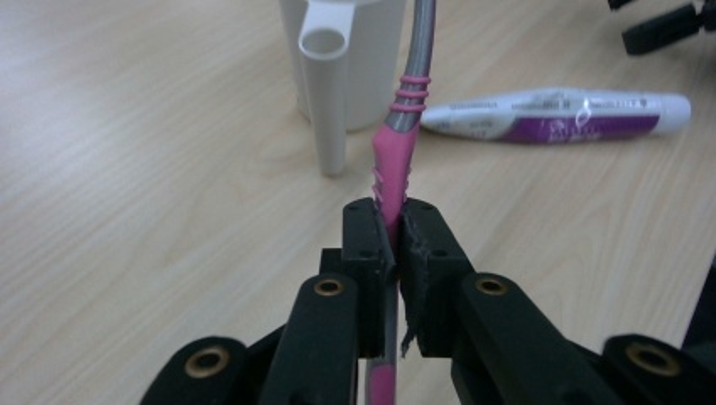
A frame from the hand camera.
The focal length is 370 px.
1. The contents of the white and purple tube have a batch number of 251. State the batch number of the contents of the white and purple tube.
251
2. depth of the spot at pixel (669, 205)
24 centimetres
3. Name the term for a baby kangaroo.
A joey
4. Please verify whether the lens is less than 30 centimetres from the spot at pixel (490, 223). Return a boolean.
true
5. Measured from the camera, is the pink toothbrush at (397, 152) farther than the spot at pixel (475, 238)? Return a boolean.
false
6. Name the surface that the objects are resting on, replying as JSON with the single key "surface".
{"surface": "light wood-grain tabletop"}
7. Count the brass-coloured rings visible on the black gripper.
Four rings
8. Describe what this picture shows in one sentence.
A black gripper holds a pink and grey toothbrush above a light wood-grain table, with a white cup and a white and purple tube behind it.
